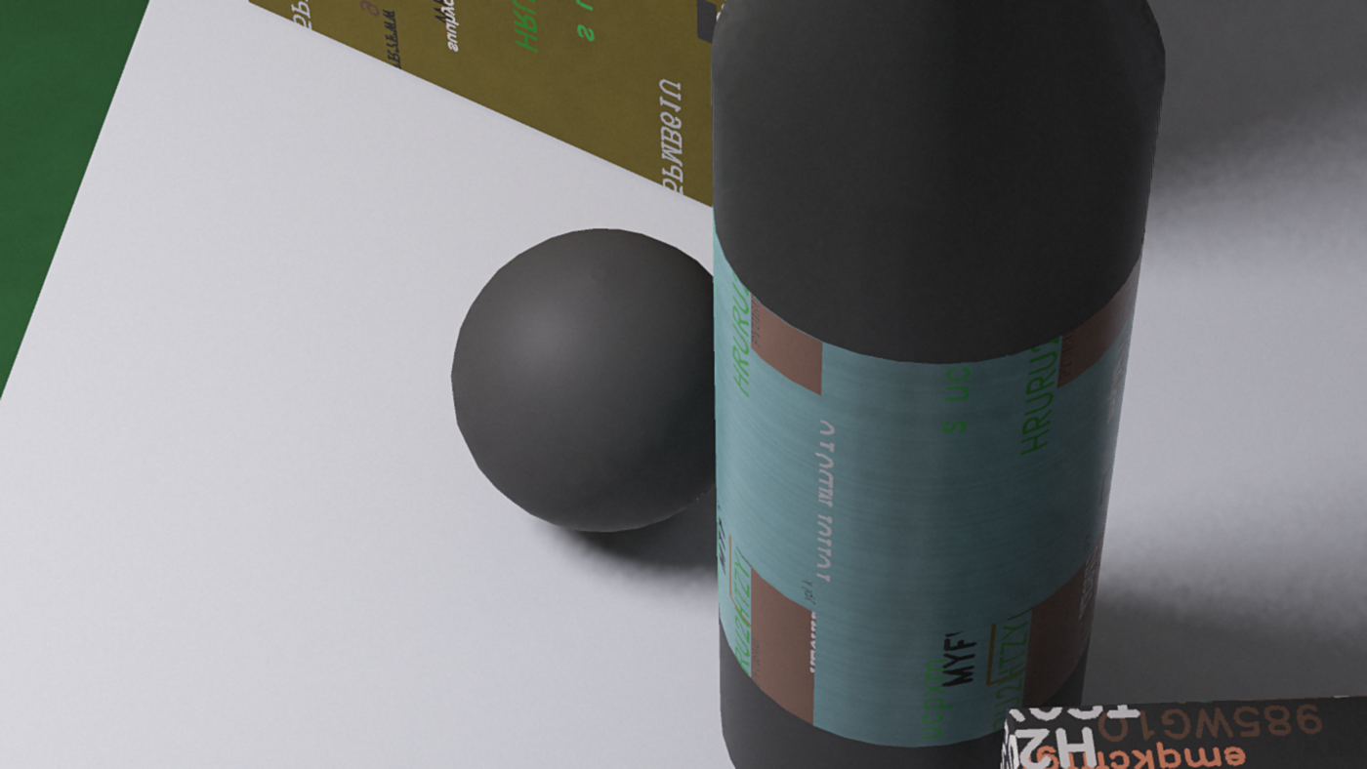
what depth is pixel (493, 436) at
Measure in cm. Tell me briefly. Relative to the camera, pixel (493, 436) sits at a depth of 64.2 cm.
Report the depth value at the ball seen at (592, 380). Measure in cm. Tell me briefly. The estimated depth of the ball seen at (592, 380) from the camera is 63.0 cm.
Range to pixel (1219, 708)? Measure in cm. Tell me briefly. The estimated depth of pixel (1219, 708) from the camera is 54.8 cm.
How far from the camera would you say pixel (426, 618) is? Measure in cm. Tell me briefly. From the lens, pixel (426, 618) is about 66.2 cm away.
